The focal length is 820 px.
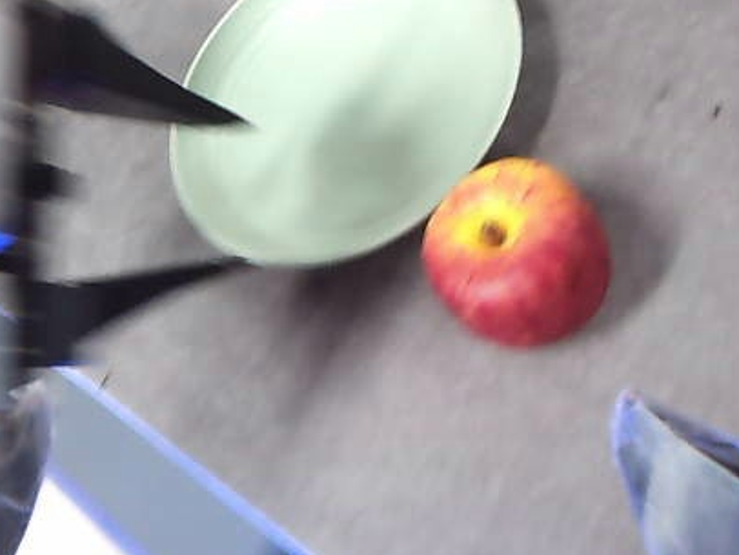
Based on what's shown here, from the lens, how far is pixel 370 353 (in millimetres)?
389

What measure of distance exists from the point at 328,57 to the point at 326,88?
0.021 m

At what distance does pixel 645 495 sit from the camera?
0.126 metres

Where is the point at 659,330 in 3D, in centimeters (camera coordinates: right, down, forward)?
(11.8, 2.1, 34.1)

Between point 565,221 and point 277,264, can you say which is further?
point 277,264

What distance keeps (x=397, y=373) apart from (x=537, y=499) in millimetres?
83

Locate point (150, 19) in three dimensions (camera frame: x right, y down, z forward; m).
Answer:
(-0.148, -0.175, 0.547)

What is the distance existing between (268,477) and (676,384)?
0.184 meters

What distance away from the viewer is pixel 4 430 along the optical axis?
0.112 m

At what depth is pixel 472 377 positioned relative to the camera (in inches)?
14.37

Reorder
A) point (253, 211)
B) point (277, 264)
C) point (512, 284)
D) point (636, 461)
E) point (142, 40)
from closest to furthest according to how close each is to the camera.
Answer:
point (636, 461)
point (512, 284)
point (277, 264)
point (253, 211)
point (142, 40)

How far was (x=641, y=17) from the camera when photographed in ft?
1.303

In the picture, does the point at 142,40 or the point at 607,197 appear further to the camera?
the point at 142,40

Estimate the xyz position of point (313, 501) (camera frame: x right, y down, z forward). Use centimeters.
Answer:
(-2.5, 10.1, 37.3)

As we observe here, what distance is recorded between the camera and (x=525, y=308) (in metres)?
0.307

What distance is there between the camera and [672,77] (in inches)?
14.95

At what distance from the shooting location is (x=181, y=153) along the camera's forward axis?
467 mm

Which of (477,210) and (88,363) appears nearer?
(477,210)

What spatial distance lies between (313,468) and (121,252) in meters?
0.187

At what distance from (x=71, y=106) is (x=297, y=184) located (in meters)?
0.152

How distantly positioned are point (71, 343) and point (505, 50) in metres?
0.250

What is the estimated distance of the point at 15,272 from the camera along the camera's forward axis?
26.1cm

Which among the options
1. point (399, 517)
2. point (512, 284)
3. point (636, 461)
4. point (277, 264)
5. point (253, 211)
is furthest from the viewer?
point (253, 211)
